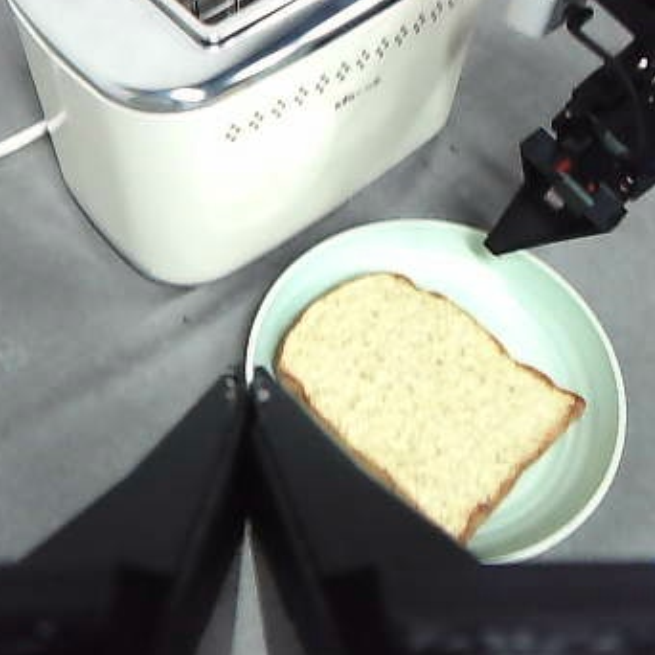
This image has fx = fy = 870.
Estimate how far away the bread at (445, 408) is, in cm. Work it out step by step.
Actual span ≈ 14.0 cm
Opposite edges: (317, 301), (522, 472)
Span in the image = sqrt((522 - 317)^2 + (472 - 301)^2) = 267 px
Depth = focal length * actual span / span in the image = 870 * 14.0 / 267 = 45.6 cm
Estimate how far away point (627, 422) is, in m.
0.479
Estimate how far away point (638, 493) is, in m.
0.457
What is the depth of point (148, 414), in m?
0.490
